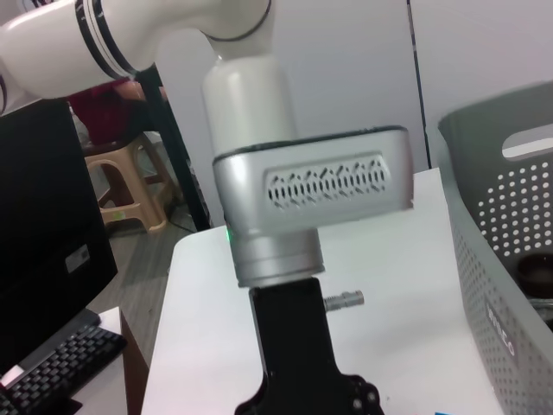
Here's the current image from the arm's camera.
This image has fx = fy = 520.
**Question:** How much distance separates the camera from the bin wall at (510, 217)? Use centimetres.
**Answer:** ~48.9 cm.

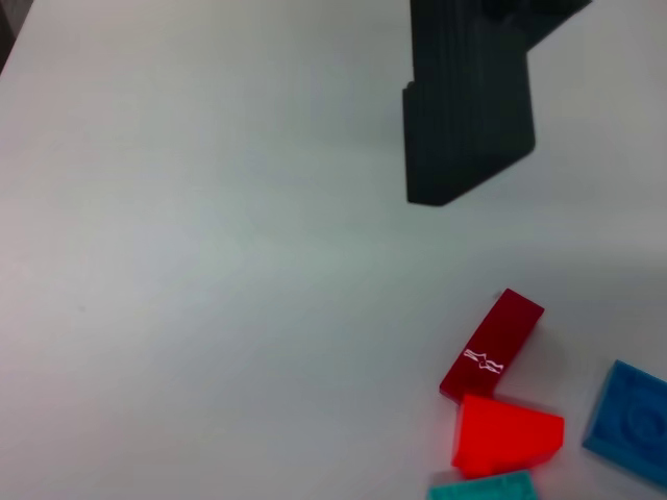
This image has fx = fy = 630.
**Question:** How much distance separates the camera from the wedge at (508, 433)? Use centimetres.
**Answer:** ~19.7 cm.

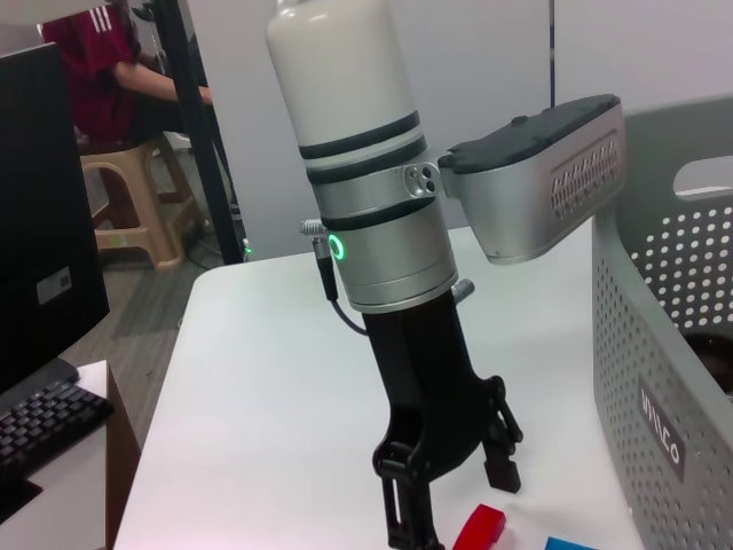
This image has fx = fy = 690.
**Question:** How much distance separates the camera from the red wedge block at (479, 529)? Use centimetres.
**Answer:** ~38.7 cm.

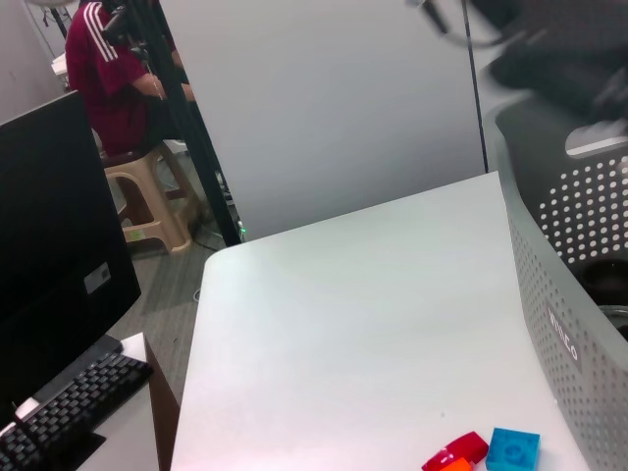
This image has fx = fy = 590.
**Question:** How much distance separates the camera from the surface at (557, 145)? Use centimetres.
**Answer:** ~47.9 cm.

